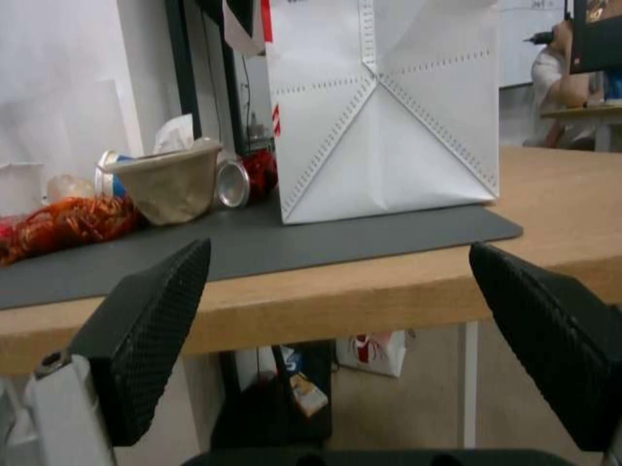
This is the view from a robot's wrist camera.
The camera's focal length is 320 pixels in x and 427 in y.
Could you tell me how far apart the point at (230, 95) and the point at (400, 357) really are? [meters] A rough figure will do. Digits only.
1.2

For this image, determine the depth of the point at (195, 184). [meters] A rough figure will do. Digits only.
0.4

What's the range from the camera to the point at (275, 293)? [meters] A rough figure will do. Digits only.
0.2

Tell me which of the point at (290, 45) and the point at (400, 357) is more distant from the lens.
point at (400, 357)

Which one is farther, camera-wise: the point at (506, 101) or the point at (230, 95)?
point at (506, 101)

Is the point at (334, 413) at less than 0.8 metres from the camera?
No.

